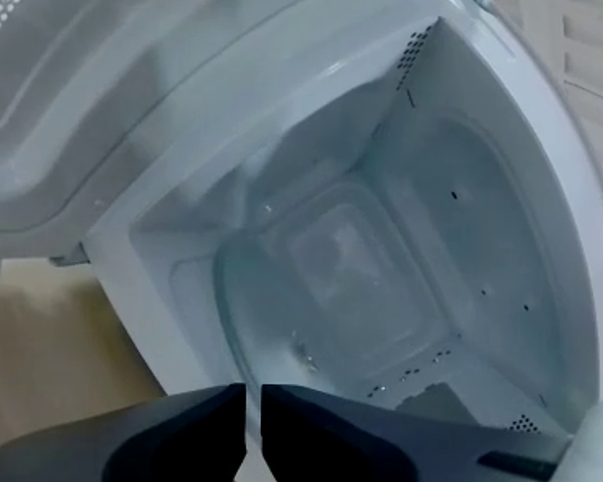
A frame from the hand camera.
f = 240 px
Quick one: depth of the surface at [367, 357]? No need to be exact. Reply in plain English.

The surface at [367, 357] appears at a camera distance of 36cm.

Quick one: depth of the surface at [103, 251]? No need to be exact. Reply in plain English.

The surface at [103, 251] appears at a camera distance of 9cm.

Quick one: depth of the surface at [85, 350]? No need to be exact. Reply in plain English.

The surface at [85, 350] appears at a camera distance of 8cm.

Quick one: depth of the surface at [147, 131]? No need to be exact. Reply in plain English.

The surface at [147, 131] appears at a camera distance of 6cm.

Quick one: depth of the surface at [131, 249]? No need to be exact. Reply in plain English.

The surface at [131, 249] appears at a camera distance of 9cm.

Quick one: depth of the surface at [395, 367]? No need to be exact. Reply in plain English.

The surface at [395, 367] appears at a camera distance of 35cm.

